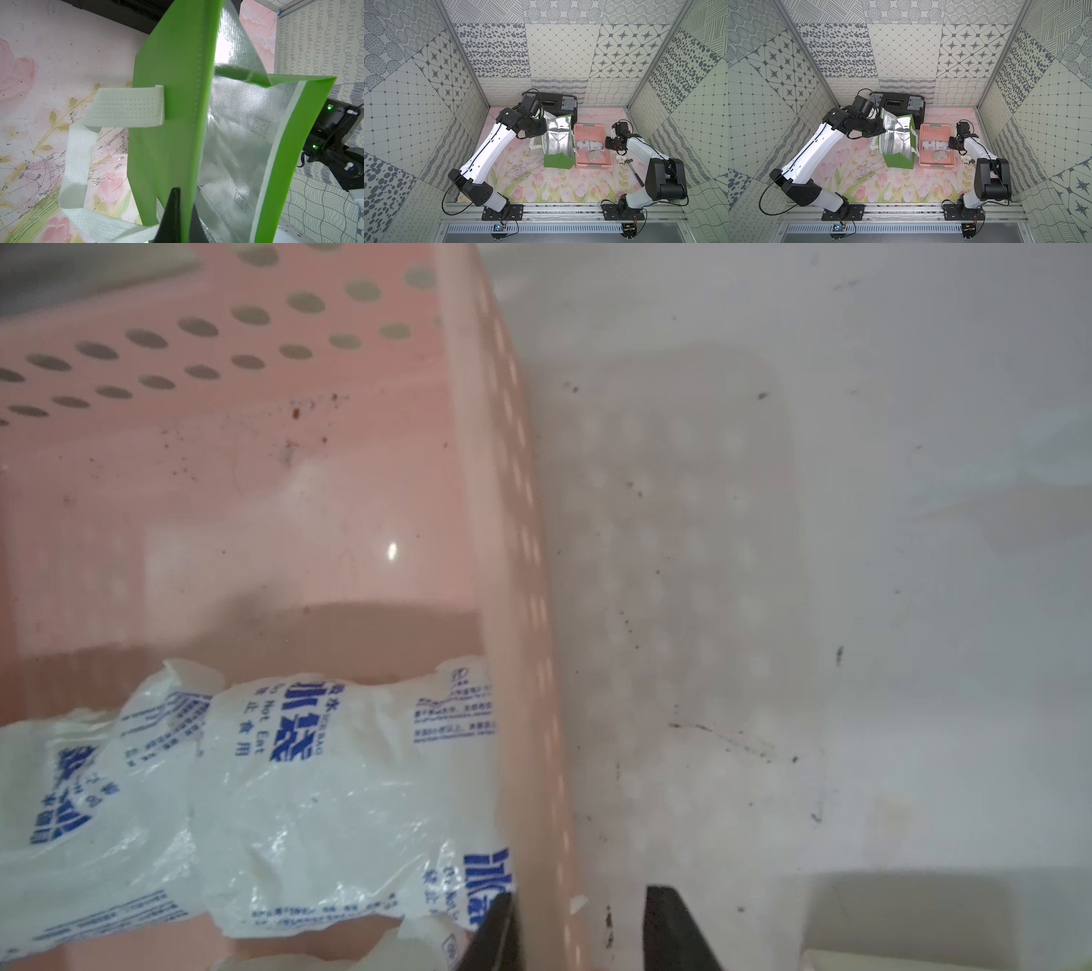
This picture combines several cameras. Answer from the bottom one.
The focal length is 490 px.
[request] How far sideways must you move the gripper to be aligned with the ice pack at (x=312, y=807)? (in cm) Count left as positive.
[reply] +6.8
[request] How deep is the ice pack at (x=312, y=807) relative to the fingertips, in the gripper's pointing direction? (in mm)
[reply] 29
